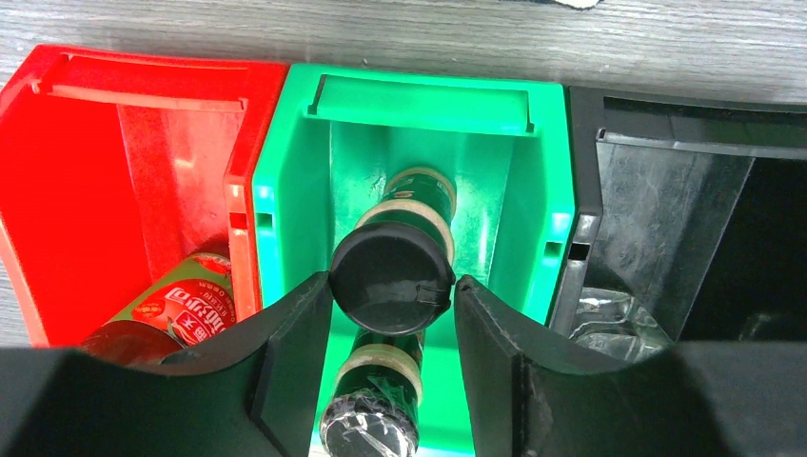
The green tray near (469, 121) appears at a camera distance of 6.8 in.
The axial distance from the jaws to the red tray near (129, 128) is 4.5 in.
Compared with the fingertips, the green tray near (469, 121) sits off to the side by 1.3 in to the right.
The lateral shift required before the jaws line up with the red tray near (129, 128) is 5.9 in to the left.
